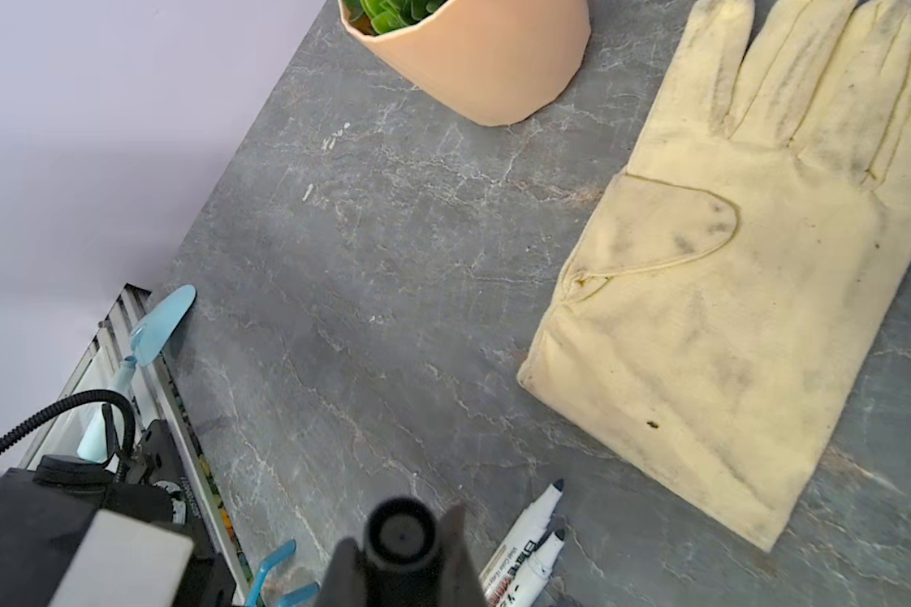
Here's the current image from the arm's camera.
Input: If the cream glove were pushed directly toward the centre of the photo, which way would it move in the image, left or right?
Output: left
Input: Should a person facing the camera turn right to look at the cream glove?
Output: no
